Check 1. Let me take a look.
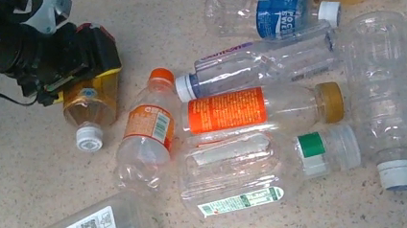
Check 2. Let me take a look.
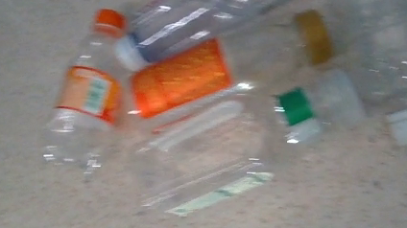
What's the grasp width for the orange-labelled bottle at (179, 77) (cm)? 4.4 cm.
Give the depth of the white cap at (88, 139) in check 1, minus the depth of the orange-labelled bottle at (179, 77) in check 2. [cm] 16.7 cm.
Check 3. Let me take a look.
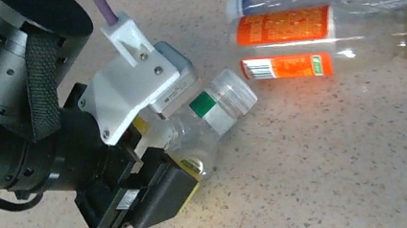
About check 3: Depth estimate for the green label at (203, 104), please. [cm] 32.0 cm.
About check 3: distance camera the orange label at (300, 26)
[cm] 29.8 cm.
